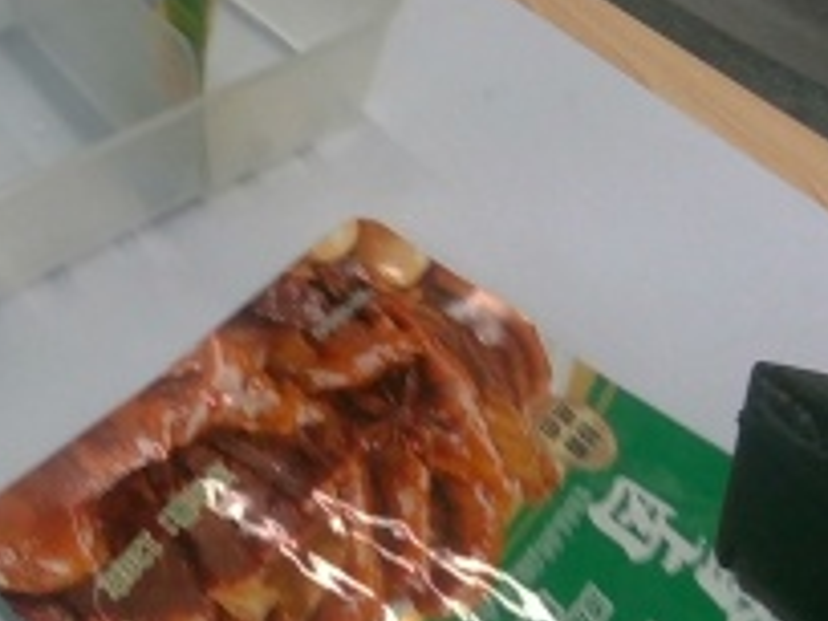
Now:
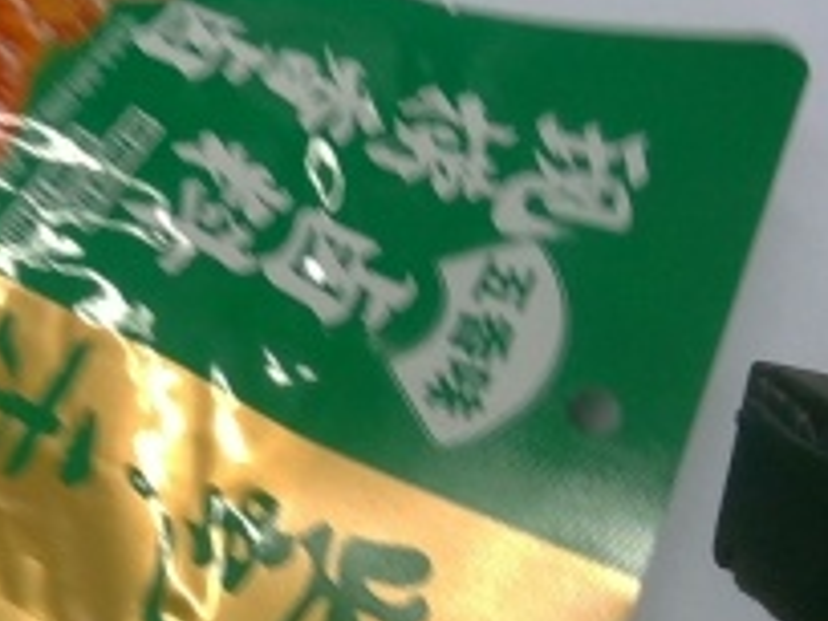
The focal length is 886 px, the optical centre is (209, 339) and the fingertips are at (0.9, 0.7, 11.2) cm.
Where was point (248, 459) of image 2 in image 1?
out of view
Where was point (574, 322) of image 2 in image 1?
out of view
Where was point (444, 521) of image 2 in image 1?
out of view
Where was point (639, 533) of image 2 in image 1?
out of view
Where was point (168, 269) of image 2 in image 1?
out of view
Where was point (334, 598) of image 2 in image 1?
out of view
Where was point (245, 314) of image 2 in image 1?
out of view
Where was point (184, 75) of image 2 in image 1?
[629, 556]
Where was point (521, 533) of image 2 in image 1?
out of view
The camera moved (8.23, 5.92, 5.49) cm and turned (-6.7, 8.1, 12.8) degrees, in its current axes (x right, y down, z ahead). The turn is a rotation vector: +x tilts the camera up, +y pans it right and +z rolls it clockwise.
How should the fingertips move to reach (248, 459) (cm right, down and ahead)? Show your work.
Match in image 1: out of view, so can't triangulate
Depth by eye ≈ 13.8 cm
Right of the camera = (x - centre x) * depth / focal length = (248 - 209) * 13.8 / 886 = 0.6 cm
Down from the camera = (y - centre y) * depth / focal length = (459 - 339) * 13.8 / 886 = 1.9 cm
From the fingertips = (right, down, depth) - fingertips = (0.6, 1.9, 13.8) - (0.9, 0.7, 11.2) = (-0.3, 1.2, 2.6) cm
If I closed now, would that point be between the fingertips? no
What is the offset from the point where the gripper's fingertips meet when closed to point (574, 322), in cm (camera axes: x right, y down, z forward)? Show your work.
Match in image 1: out of view, so can't triangulate
Depth by eye ≈ 14.4 cm
Right of the camera = (x - centre x) * depth / focal length = (574 - 209) * 14.4 / 886 = 5.9 cm
Down from the camera = (y - centre y) * depth / focal length = (322 - 339) * 14.4 / 886 = -0.3 cm
From the fingertips = (right, down, depth) - fingertips = (5.9, -0.3, 14.4) - (0.9, 0.7, 11.2) = (5.0, -1.0, 3.2) cm
If I closed now, would that point be between the fingertips? no
